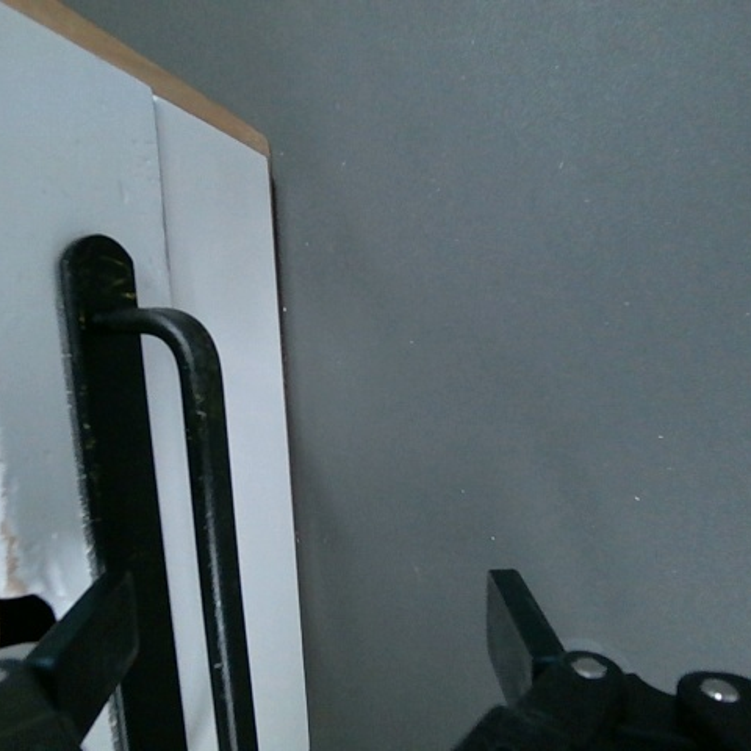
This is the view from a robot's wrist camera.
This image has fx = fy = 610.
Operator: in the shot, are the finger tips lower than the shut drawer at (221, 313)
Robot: yes
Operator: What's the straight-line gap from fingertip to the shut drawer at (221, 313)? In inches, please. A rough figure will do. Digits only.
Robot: 5
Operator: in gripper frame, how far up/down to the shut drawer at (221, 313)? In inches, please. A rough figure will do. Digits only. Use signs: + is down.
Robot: -3
